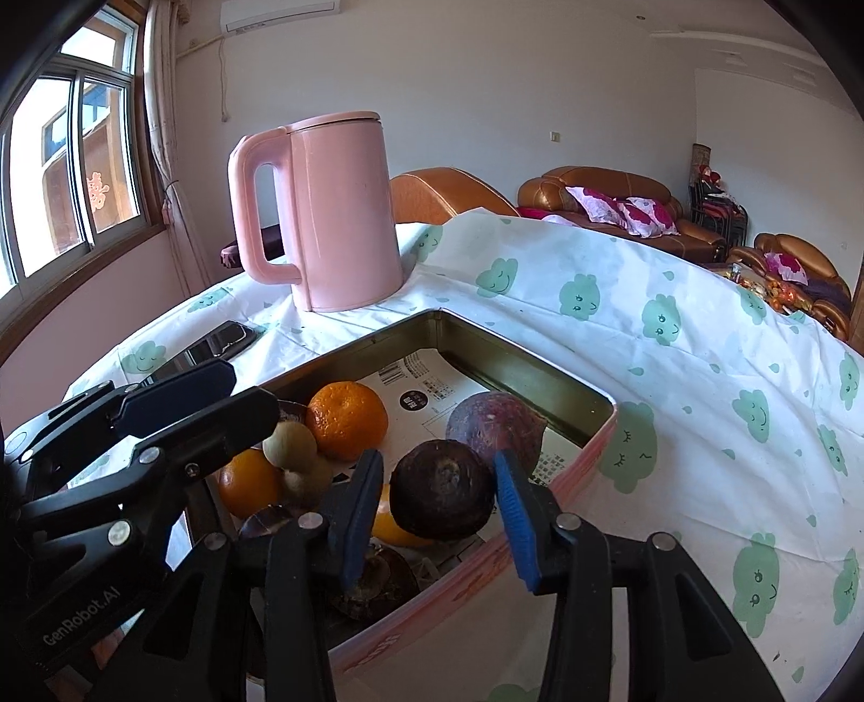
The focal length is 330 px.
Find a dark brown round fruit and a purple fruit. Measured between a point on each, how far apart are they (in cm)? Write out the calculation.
Dark brown round fruit: pixel (441, 489), depth ~ 10.6 cm
Purple fruit: pixel (494, 427), depth ~ 14.3 cm
Gap in the image plane ~ 2.8 cm
Depth gap = 14.3 - 10.6 = 3.7 cm
Straight-line distance = sqrt(gap in the image plane**2 + depth gap**2) = sqrt(2.8**2 + 3.7**2) = 4.6 cm
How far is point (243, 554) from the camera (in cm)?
6.3
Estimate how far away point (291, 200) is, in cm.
27.8
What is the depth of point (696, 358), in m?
0.243
